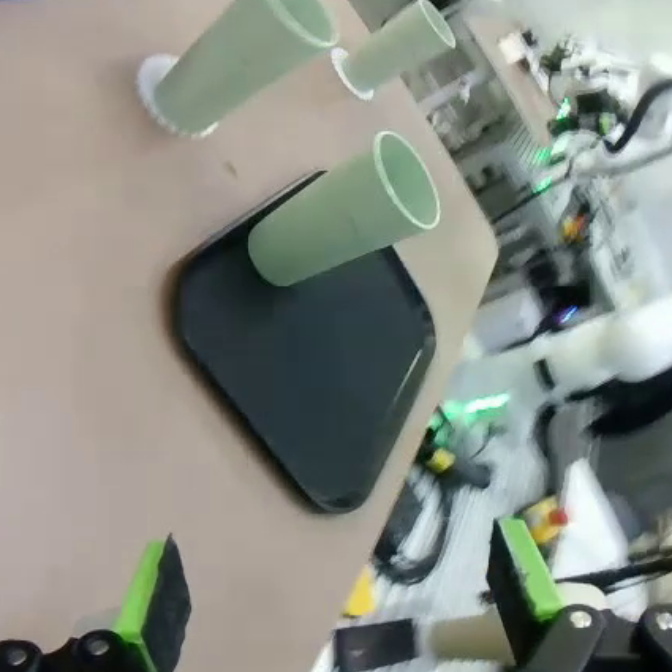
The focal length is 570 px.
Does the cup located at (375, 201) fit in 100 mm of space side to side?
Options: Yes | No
Yes
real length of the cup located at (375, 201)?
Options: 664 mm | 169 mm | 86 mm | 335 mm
169 mm
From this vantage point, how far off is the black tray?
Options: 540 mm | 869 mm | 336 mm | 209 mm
540 mm
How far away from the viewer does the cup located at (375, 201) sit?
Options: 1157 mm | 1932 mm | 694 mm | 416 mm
416 mm
